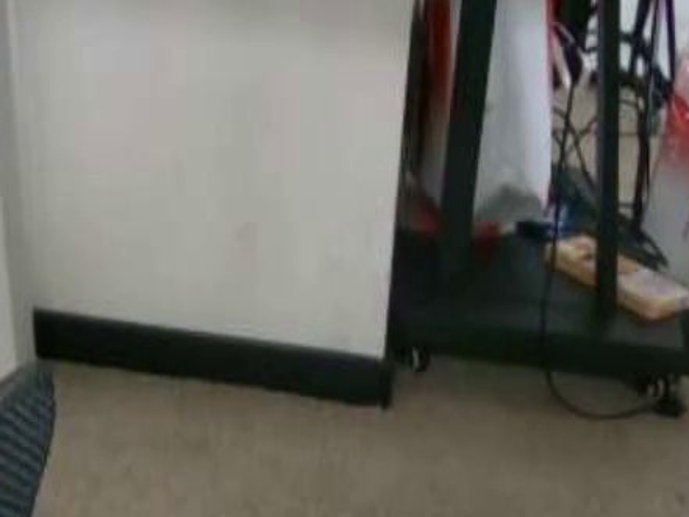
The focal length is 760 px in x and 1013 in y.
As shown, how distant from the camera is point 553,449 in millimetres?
931

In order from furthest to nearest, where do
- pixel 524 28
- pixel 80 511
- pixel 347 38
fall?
1. pixel 524 28
2. pixel 347 38
3. pixel 80 511

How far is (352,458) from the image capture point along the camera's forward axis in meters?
0.87

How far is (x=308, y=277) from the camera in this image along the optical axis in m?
0.93

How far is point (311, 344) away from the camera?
37.34 inches

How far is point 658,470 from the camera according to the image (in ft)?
3.02

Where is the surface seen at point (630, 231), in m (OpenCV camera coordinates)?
(0.496, -0.033, 1.360)

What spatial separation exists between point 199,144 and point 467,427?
414 millimetres

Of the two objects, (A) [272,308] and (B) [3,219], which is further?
(A) [272,308]

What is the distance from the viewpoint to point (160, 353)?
94.9 cm

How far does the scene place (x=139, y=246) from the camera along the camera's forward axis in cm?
91.9

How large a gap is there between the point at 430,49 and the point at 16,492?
1048 mm

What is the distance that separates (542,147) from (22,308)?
0.72m

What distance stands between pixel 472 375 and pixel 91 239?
1.697 feet

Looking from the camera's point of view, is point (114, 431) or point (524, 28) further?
point (524, 28)

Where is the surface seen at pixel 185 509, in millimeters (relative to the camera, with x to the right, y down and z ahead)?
(-162, 193, 764)

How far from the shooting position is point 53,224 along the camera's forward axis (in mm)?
914

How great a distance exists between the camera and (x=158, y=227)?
2.993 feet

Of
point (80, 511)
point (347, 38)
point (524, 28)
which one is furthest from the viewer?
point (524, 28)

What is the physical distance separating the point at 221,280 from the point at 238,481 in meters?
0.20

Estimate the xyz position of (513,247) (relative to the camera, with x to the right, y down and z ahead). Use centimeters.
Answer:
(25.9, -1.1, 119.6)

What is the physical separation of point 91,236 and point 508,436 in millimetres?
540

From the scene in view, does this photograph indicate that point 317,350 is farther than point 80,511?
Yes
